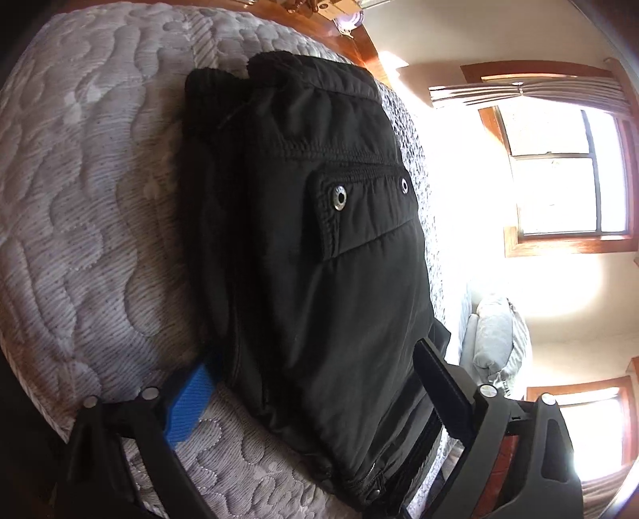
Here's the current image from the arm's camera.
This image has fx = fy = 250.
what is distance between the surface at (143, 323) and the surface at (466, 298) 64.0 inches
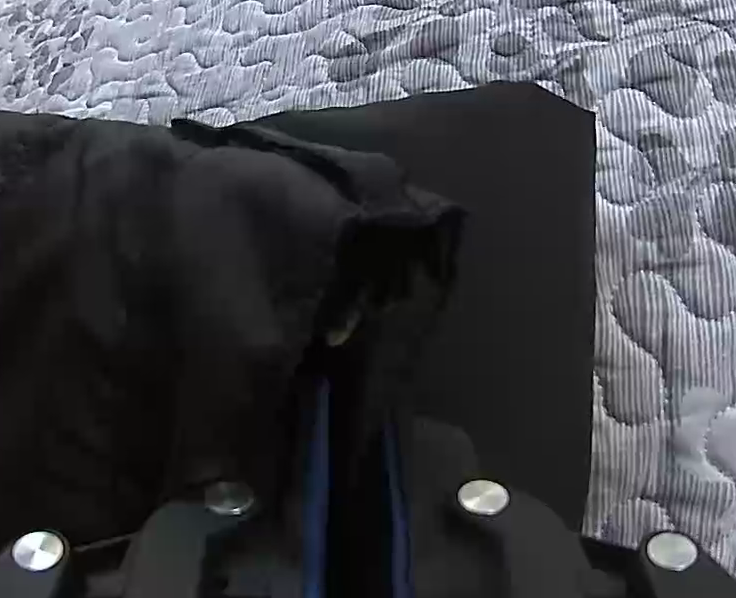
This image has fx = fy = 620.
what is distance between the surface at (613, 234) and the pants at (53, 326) 6.1 inches
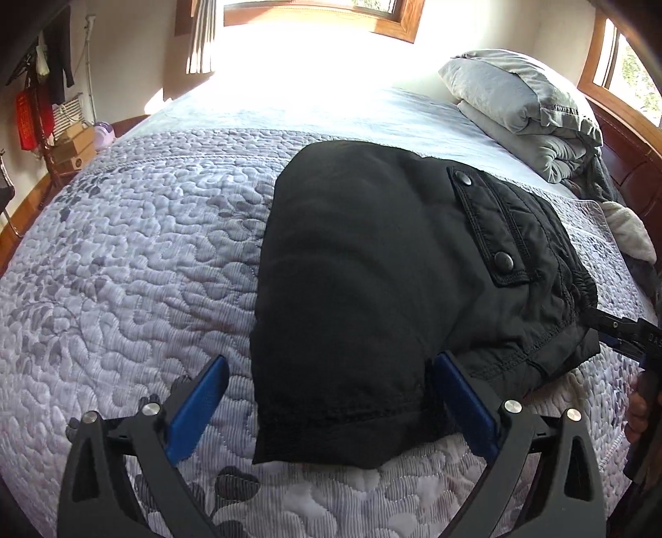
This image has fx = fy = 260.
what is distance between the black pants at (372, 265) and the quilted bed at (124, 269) 8.5 inches
